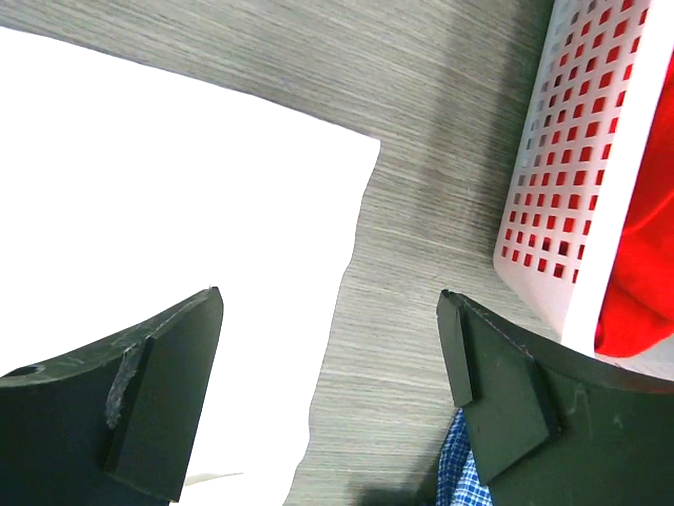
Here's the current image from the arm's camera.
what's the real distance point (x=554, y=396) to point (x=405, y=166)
17.9 cm

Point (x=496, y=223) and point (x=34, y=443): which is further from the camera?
point (x=496, y=223)

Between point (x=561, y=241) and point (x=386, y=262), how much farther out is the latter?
5.8 cm

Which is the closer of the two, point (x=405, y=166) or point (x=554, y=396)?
point (x=554, y=396)

